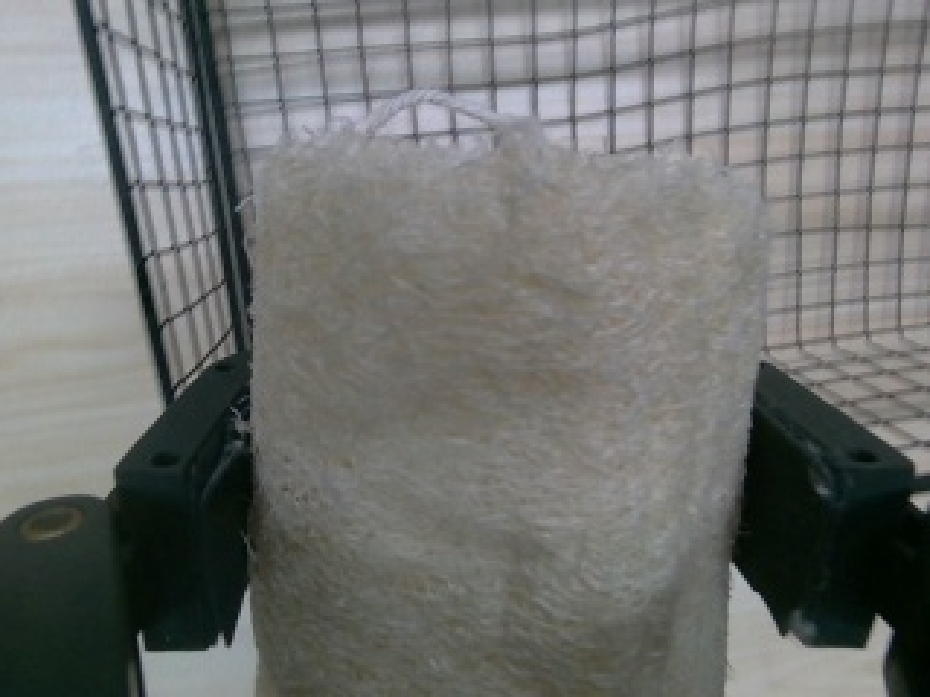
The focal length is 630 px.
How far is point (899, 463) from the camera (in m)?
0.07
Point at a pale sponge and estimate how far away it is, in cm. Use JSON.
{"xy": [510, 288], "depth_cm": 6.1}
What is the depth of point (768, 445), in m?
0.08
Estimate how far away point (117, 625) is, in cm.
5.2
